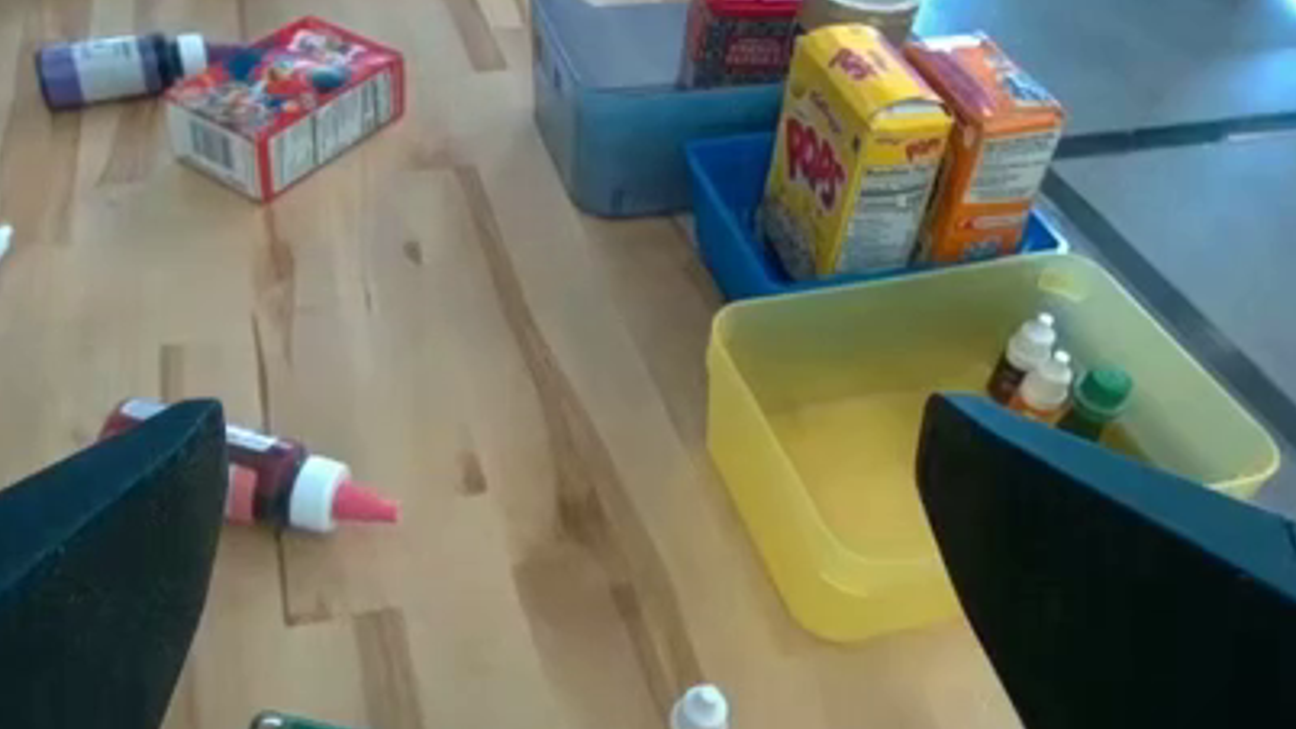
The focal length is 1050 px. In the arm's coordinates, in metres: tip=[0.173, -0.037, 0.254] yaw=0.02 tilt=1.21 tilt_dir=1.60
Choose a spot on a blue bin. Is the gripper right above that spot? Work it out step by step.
Blue bin: at (617, 114)
Where the gripper would land: below the picture
Gap right in the picture ≈ 0.045 m
Gap up in the picture ≈ 0.366 m
Picture right, in the arm's axes = (cos(yaw), sin(yaw)) = (cos(0.02), sin(0.02)) = (1.000, 0.020)
Picture up, in the arm's axes = (-sin(yaw), cos(yaw)) = (-0.020, 1.000)
Move = gap right × picture right + gap up × picture up = 0.045 × (1.000, 0.020) + 0.366 × (-0.020, 1.000) = (0.038, 0.367) m
New position = tip + move = (0.173, -0.037) + (0.038, 0.367) = (0.211, 0.330) m
Length of the move = √(0.038² + 0.367²) = 0.369 m
Lined up (within 0.02 m)? 0.369 ≥ 0.02, so no
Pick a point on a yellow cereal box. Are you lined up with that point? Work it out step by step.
Yellow cereal box: at (862, 117)
Where the gripper would land: below the picture
Gap right in the picture ≈ 0.137 m
Gap up in the picture ≈ 0.295 m
Picture right, in the arm's axes = (cos(yaw), sin(yaw)) = (cos(0.02), sin(0.02)) = (1.000, 0.020)
Picture up, in the arm's axes = (-sin(yaw), cos(yaw)) = (-0.020, 1.000)
Move = gap right × picture right + gap up × picture up = 0.137 × (1.000, 0.020) + 0.295 × (-0.020, 1.000) = (0.131, 0.298) m
New position = tip + move = (0.173, -0.037) + (0.131, 0.298) = (0.304, 0.261) m
Length of the move = √(0.131² + 0.298²) = 0.326 m
Lined up (within 0.02 m)? 0.326 ≥ 0.02, so no
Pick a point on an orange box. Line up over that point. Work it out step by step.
Orange box: at (1004, 108)
Where the gripper would land: below the picture
Gap right in the picture ≈ 0.197 m
Gap up in the picture ≈ 0.300 m
Picture right, in the arm's axes = (cos(yaw), sin(yaw)) = (cos(0.02), sin(0.02)) = (1.000, 0.020)
Picture up, in the arm's axes = (-sin(yaw), cos(yaw)) = (-0.020, 1.000)
Move = gap right × picture right + gap up × picture up = 0.197 × (1.000, 0.020) + 0.300 × (-0.020, 1.000) = (0.191, 0.304) m
New position = tip + move = (0.173, -0.037) + (0.191, 0.304) = (0.364, 0.267) m
Length of the move = √(0.191² + 0.304²) = 0.359 m
Lined up to begin with (within 0.02 m)? 0.359 ≥ 0.02, so no
